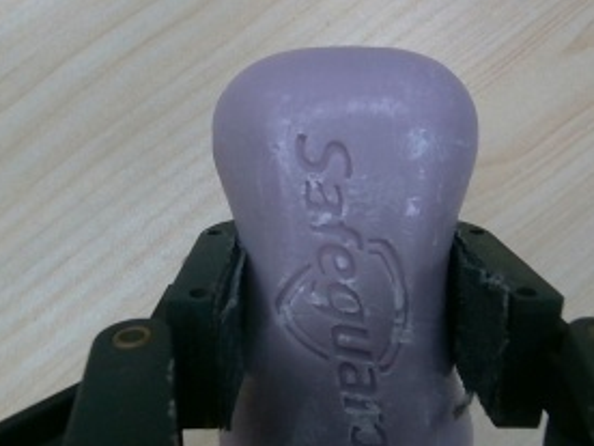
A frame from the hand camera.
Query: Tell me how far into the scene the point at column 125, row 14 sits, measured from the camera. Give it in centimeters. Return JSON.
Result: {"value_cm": 17.3}
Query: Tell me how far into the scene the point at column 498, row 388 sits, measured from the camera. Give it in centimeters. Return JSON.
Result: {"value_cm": 7.3}
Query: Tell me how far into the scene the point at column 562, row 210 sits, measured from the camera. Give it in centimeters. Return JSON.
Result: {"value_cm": 16.9}
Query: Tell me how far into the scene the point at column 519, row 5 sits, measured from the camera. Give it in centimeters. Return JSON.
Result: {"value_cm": 18.0}
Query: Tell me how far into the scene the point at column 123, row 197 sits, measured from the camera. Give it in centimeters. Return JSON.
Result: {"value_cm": 16.3}
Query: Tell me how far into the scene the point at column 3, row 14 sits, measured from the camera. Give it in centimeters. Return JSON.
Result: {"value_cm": 17.1}
